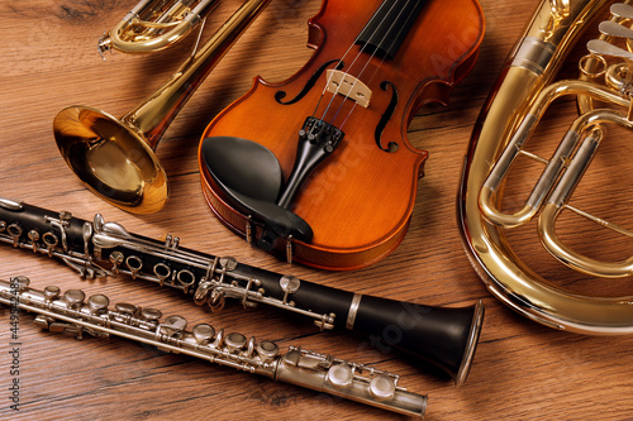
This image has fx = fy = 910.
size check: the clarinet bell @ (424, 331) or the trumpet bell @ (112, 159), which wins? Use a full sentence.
In the comparison of the clarinet bell @ (424, 331) and the trumpet bell @ (112, 159), the larger is the trumpet bell.
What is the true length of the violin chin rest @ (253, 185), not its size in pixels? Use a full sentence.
From one end to the other, the violin chin rest @ (253, 185) is roughly 11.8 cm.
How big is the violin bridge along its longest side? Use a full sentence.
The longest side of the violin bridge is approximately 4.3 cm.
